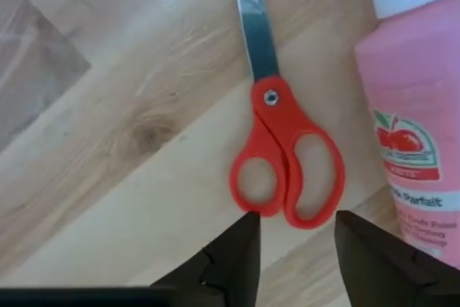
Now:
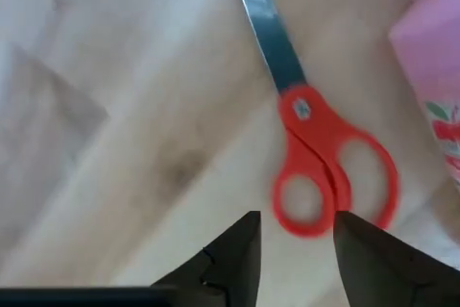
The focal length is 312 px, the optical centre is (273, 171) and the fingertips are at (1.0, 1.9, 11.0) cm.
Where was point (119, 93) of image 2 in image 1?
[104, 46]
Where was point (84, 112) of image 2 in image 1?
[64, 56]
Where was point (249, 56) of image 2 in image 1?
[231, 41]
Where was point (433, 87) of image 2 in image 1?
[382, 98]
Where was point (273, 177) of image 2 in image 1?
[234, 155]
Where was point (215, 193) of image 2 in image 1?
[179, 160]
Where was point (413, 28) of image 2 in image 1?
[375, 46]
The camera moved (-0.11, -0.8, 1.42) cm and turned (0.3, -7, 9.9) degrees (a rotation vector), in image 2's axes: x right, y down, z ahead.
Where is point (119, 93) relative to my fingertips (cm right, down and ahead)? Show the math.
Same point in image 1: (104, 46)
Lens distortion: small, but the parallax is too slight for a reliable depth
Estimated depth ≈ 12.1 cm
Right of the camera = (x - centre x) · depth / focal length = (119 - 273) · 12.1 / 312 = -6.0 cm
Down from the camera = (y - centre y) · depth / focal length = (93 - 171) · 12.1 / 312 = -3.0 cm
From the fingertips = (right, down, depth) - fingertips = (-6.0, -3.0, 12.1) - (1.0, 1.9, 11.0) = (-7.0, -4.9, 1.1) cm
Between the fingers? no
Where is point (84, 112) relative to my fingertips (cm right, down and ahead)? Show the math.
Same point in image 1: (64, 56)
Lens distortion: small
Corrected for the turn = (64, 56) rotated by (-0.3, 7, -9.9) degrees = (101, 98)
Disparity in x = 101 - 84 = 17 px
Pixels from centre = 101 - 273 = -172 px
Depth = (focal length · move right - pixels from centre · move ahead) / disparity = (312 · (-0.11) - (-172) · 1.42) / 17 = (-34.32 - (-244.24)) / 17 = 209.92 / 17 = 12.3 cm
Right of the camera = (x - centre x) · depth / focal length = (84 - 273) · 12.3 / 312 = -7.5 cm
Down from the camera = (y - centre y) · depth / focal length = (112 - 171) · 12.3 / 312 = -2.3 cm
From the fingertips = (right, down, depth) - fingertips = (-7.5, -2.3, 12.3) - (1.0, 1.9, 11.0) = (-8.5, -4.2, 1.3) cm
Between the fingers? no
